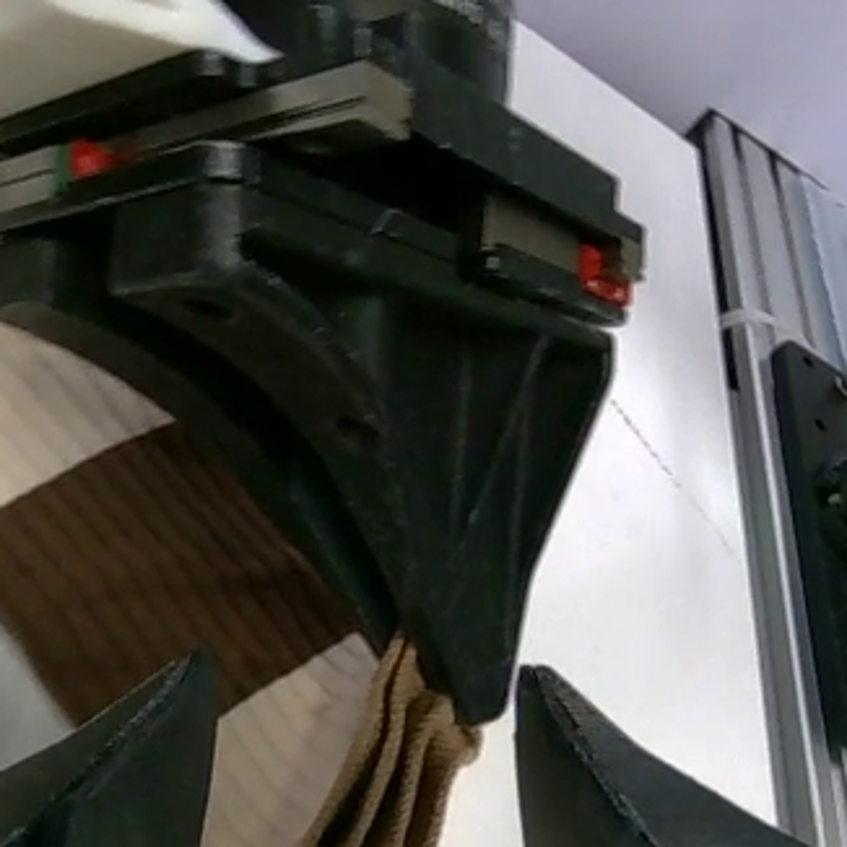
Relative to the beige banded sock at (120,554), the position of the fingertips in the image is lower.
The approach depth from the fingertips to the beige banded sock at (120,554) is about 65 millimetres.
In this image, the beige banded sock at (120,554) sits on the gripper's left.
